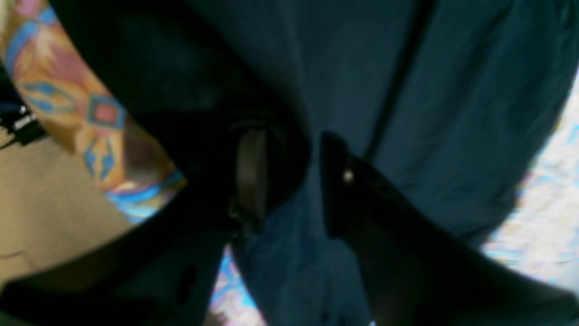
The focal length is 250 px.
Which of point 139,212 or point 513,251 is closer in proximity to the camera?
point 139,212

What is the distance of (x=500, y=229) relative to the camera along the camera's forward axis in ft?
0.776

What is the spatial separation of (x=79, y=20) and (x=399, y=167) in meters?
0.178

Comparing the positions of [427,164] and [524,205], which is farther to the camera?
[524,205]

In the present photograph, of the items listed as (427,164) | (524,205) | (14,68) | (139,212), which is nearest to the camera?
(14,68)

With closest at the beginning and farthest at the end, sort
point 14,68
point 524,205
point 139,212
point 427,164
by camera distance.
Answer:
point 14,68, point 139,212, point 427,164, point 524,205

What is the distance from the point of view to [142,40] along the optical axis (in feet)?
0.322

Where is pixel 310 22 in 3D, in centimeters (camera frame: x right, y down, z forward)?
(1.0, -6.7, 11.8)

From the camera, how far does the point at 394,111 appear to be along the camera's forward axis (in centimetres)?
14.5

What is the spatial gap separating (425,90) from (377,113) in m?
0.034

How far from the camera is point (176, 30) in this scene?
0.332 feet

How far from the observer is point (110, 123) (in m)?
0.110

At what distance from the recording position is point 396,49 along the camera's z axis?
0.433ft

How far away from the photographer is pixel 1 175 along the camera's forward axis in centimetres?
69.9

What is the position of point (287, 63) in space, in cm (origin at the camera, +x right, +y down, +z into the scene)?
(-0.1, -4.7, 11.8)

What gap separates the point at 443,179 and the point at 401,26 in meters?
0.106

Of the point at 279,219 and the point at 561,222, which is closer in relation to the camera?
the point at 279,219

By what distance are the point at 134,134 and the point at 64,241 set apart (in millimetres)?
1018

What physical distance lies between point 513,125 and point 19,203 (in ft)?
3.734

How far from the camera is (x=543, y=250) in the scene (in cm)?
28.1

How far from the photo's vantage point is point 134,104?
0.108 m

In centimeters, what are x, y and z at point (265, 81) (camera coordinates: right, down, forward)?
(-1.1, -3.9, 11.8)

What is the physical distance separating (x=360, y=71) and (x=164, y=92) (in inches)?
3.81
